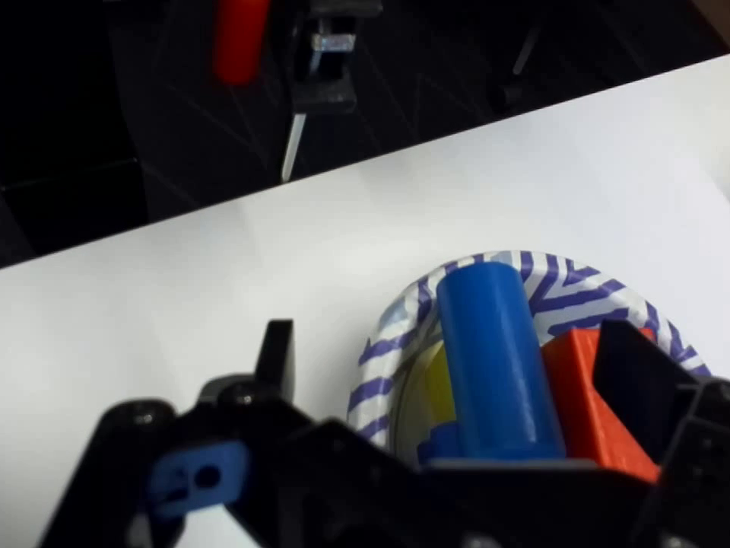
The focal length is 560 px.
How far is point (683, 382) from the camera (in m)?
0.125
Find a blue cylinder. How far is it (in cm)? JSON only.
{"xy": [501, 389], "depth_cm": 16.7}
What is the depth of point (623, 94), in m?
0.332
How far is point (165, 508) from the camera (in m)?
0.108
